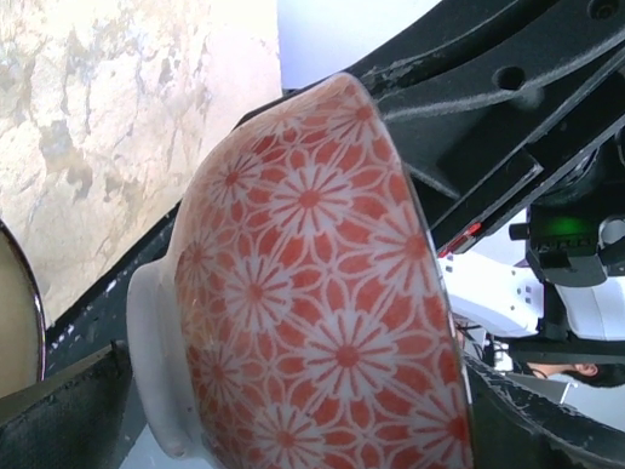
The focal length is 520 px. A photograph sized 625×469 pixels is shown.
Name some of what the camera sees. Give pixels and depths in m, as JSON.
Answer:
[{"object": "red floral bowl", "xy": [320, 327], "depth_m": 0.091}]

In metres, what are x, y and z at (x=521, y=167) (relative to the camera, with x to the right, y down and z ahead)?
(0.071, -0.022, 0.178)

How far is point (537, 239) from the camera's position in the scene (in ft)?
0.958

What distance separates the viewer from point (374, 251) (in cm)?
9.4

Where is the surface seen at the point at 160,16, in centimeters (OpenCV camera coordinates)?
(-10.5, -15.0, 36.4)

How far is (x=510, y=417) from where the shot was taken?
0.287 feet

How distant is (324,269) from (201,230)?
1.17 inches

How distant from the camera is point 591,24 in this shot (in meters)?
0.148

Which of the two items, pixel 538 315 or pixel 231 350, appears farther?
pixel 538 315

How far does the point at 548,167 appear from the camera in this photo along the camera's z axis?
0.184 meters

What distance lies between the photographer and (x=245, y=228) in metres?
0.102

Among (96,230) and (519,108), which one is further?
(96,230)

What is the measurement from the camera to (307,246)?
9.7 cm

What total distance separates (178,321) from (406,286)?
49 mm

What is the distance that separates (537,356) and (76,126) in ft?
1.456

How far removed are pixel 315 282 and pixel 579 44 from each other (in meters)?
0.111

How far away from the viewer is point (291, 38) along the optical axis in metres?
0.651

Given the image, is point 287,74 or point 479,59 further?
point 287,74
